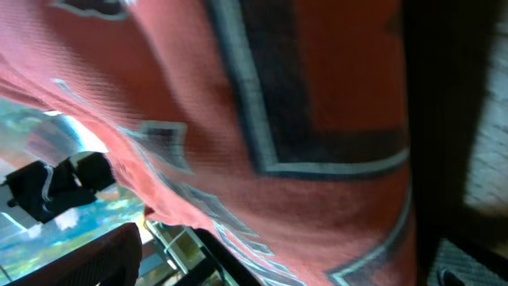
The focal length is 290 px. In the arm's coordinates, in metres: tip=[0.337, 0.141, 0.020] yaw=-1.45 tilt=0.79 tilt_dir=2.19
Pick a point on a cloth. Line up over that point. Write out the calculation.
Cloth: pixel (230, 80)
Spot straight below the gripper: (278, 245)
Offset right in the picture ≈ -0.012 m
Offset up in the picture ≈ 0.060 m
Picture right, in the arm's axes = (cos(yaw), sin(yaw)) = (cos(-1.45), sin(-1.45)) = (0.121, -0.993)
Picture up, in the arm's axes = (-sin(yaw), cos(yaw)) = (0.993, 0.121)
Move = offset right · picture right + offset up · picture up = -0.012 · (0.121, -0.993) + 0.060 · (0.993, 0.121) = (0.058, 0.019) m
Target = tip + move = (0.337, 0.141) + (0.058, 0.019) = (0.395, 0.160) m
Distance to move = √(0.058² + 0.019²) = 0.061 m
Already lined up (within 0.02 m)? 0.061 ≥ 0.02, so no
